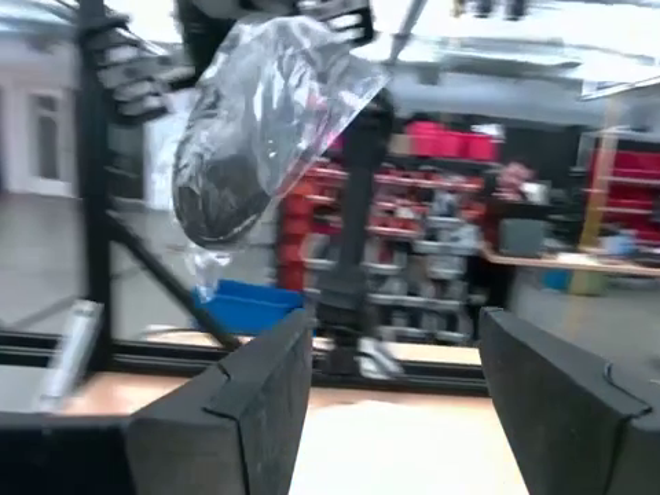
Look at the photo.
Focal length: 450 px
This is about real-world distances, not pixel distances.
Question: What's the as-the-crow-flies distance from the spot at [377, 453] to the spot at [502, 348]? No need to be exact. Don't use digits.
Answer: forty-eight centimetres

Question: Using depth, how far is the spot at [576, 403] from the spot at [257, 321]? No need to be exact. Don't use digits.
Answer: two hundred thirty centimetres

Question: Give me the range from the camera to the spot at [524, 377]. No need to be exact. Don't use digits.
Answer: eight centimetres

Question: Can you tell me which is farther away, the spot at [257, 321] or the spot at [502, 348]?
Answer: the spot at [257, 321]

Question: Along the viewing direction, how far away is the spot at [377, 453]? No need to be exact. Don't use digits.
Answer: fifty-two centimetres

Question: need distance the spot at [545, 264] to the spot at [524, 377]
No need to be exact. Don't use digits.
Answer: two hundred twenty-three centimetres

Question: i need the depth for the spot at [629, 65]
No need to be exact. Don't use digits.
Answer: four hundred eight centimetres

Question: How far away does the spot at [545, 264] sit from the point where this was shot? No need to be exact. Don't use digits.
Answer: two hundred eight centimetres

